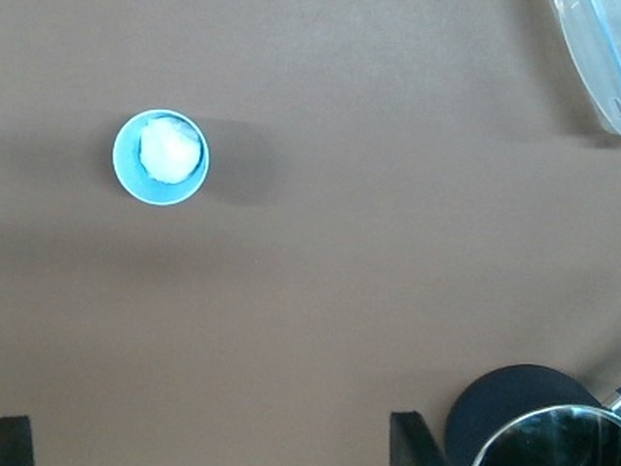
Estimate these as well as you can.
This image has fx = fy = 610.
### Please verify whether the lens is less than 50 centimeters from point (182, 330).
no

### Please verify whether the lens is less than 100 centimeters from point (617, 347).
yes

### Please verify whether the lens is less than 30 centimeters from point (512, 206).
no

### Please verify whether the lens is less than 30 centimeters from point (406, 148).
no

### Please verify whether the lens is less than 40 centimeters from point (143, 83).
no

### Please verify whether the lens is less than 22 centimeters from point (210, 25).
no

